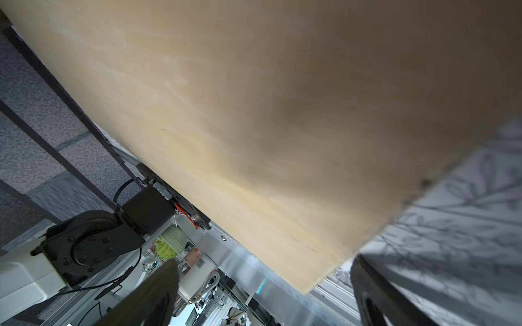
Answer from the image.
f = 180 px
### Looking at the image, how far left or right of the fingertips is the pale plywood sheet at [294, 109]?
right: 0.4 in

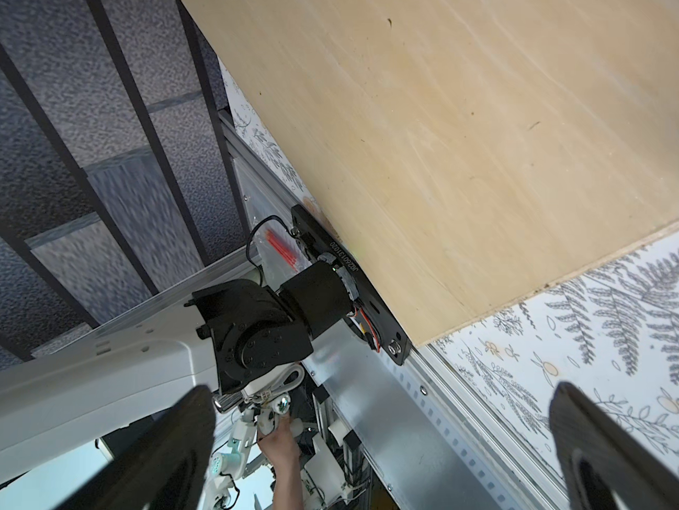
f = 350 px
### Looking at the image, how far left or right of the fingertips is the pale plywood sheet at [525, 70]?
right: 2.2 in

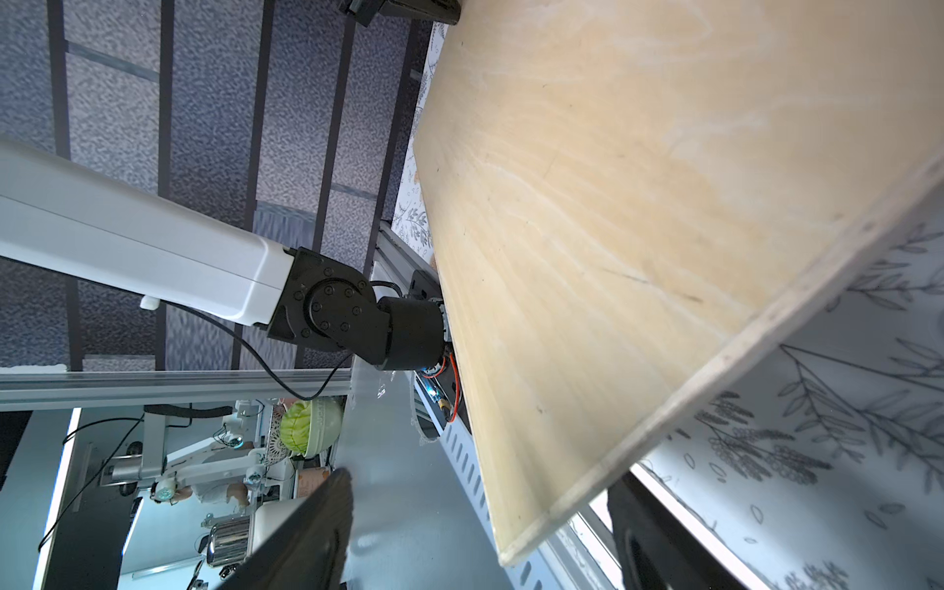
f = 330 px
### Looking at the image, how far left or right of the fingertips is the pale plywood sheet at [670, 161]?
right: 1.8 in

